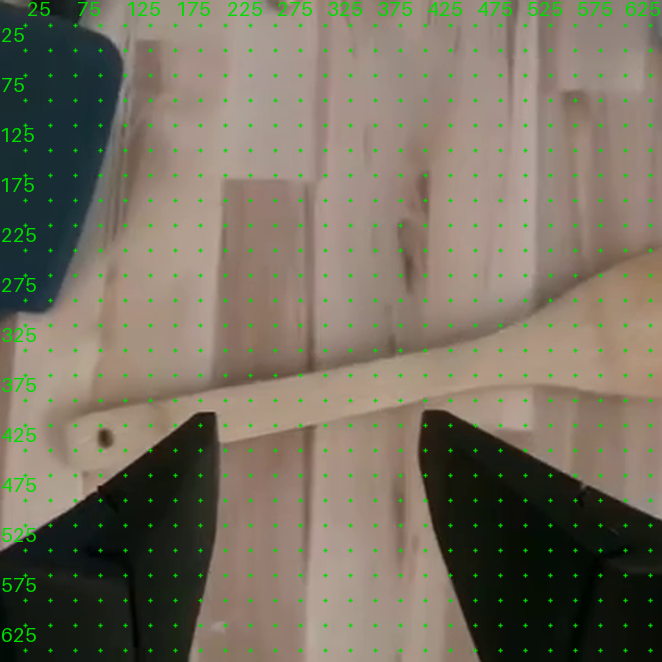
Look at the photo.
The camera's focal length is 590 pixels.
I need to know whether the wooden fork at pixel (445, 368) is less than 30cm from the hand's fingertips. yep
